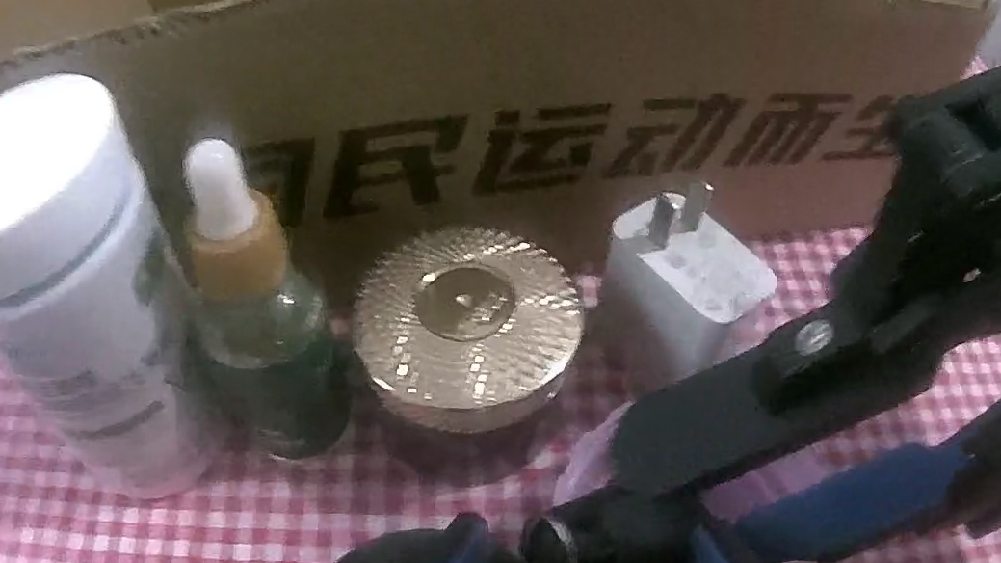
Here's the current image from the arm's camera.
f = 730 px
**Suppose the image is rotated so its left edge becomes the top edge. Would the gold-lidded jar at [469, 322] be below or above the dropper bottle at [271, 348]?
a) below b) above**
a

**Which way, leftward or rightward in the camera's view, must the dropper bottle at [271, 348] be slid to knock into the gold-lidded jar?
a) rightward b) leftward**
a

